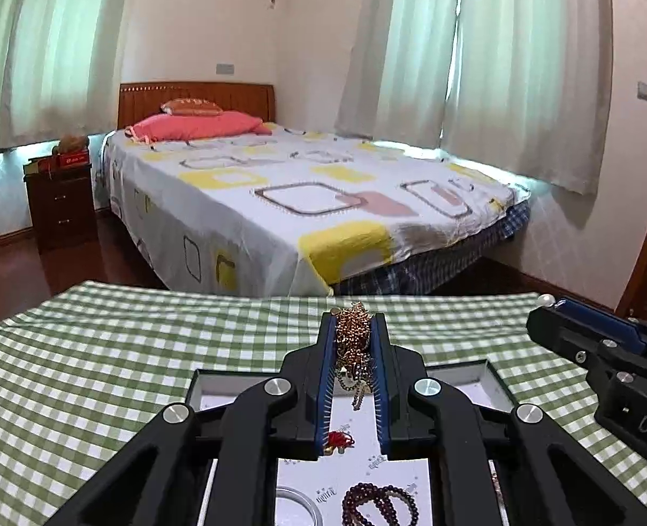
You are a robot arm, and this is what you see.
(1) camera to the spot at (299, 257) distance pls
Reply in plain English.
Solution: The spot at (299, 257) sits 20.6 inches from the camera.
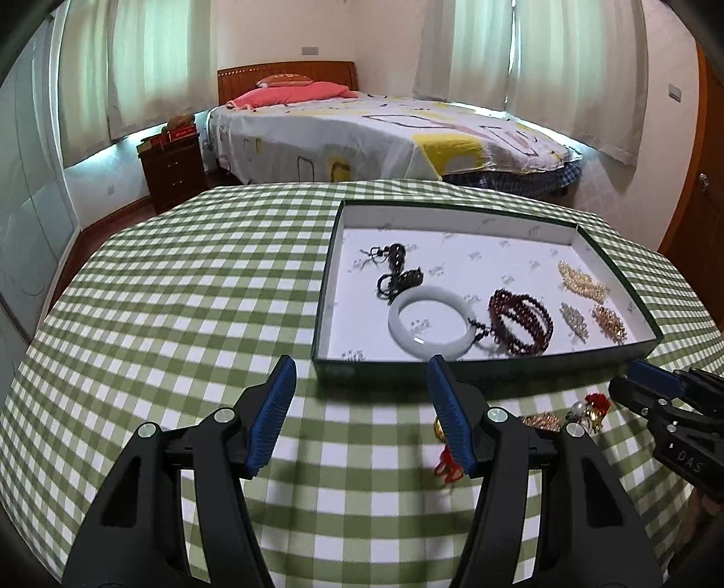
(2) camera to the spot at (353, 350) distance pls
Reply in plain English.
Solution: The spot at (353, 350) sits 7.6 inches from the camera.
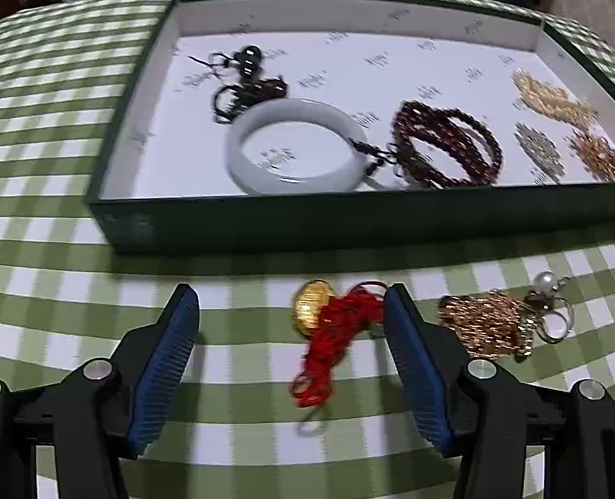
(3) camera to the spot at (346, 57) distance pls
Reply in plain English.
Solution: The spot at (346, 57) sits 9.9 inches from the camera.
